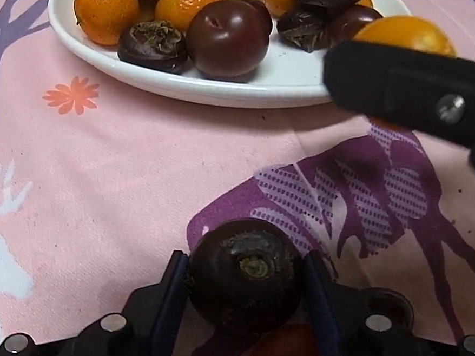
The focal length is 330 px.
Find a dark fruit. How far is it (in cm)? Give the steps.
Pixel: (244, 266)
Opposite edges: (243, 219), (243, 335)
Size in the image = 335 - 219 = 116 px
Real size ≈ 4.1 cm
Depth = focal length × real size / size in the image = 330 × 4.1 / 116 = 11.7 cm
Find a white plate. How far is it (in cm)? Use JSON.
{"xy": [265, 90], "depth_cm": 13.2}
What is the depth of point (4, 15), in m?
0.206
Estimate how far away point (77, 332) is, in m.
0.105
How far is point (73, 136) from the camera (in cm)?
14.9
